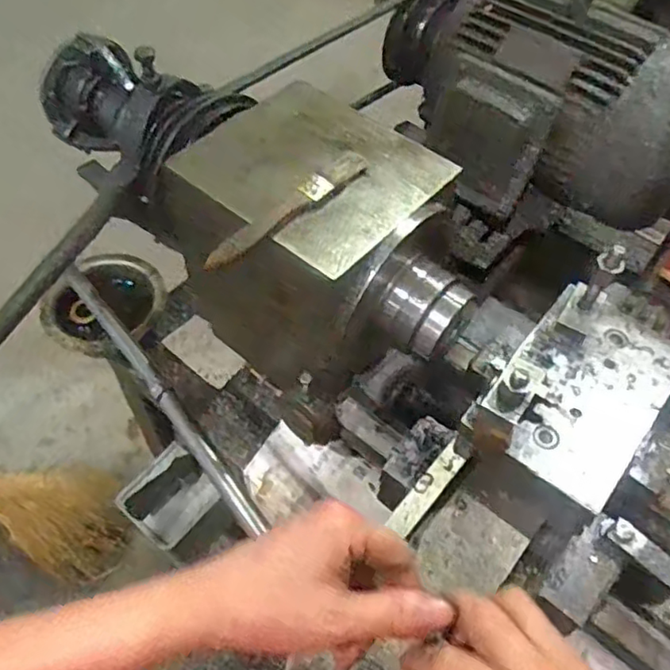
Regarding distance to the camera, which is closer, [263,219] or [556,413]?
[263,219]

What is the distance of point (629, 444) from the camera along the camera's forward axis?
458 millimetres

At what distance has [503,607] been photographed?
287 millimetres

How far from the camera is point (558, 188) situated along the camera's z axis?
0.668 meters

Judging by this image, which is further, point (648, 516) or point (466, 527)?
point (648, 516)

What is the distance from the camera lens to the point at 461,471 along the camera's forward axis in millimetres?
470

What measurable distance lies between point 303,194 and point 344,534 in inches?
9.68

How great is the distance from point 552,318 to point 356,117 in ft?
0.761

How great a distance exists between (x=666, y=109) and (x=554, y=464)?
1.211 ft

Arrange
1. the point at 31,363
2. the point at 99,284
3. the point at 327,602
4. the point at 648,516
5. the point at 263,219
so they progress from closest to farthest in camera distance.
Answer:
the point at 327,602 < the point at 263,219 < the point at 648,516 < the point at 99,284 < the point at 31,363

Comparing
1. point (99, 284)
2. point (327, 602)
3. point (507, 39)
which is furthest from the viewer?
point (99, 284)

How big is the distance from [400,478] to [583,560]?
0.483 ft

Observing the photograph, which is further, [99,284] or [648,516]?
[99,284]

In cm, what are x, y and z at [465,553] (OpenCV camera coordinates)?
(9.5, 15.8, 44.7)

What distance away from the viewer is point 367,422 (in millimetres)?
542

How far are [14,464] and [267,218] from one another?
1.288m

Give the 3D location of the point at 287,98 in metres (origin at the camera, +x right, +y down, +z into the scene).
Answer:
(-0.040, -0.202, 0.528)

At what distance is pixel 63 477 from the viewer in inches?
53.92

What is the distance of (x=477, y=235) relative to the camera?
2.417 feet

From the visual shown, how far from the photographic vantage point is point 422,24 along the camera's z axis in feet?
2.449

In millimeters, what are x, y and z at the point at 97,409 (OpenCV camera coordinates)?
(-585, 183, 1518)

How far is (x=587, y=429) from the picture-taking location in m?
0.464

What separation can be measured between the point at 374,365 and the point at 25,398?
117.6 centimetres
